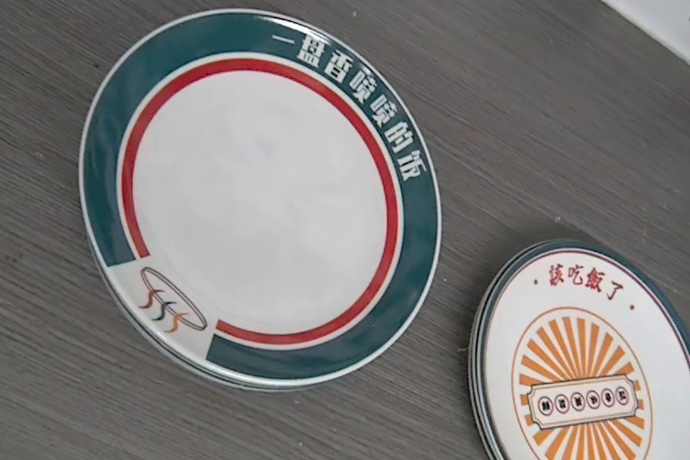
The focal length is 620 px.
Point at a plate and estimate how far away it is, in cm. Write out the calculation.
Location: (261, 203)
Edges: (201, 13), (318, 382)
Size in pixels = sqrt((318 - 201)^2 + (382 - 13)^2) = 387 px
Actual size ≈ 20.0 cm
Distance = focal length * actual size / size in pixels = 620 * 20.0 / 387 = 32.0 cm
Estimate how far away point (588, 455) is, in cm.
38.7
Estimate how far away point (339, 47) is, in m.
0.365
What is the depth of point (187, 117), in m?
0.340
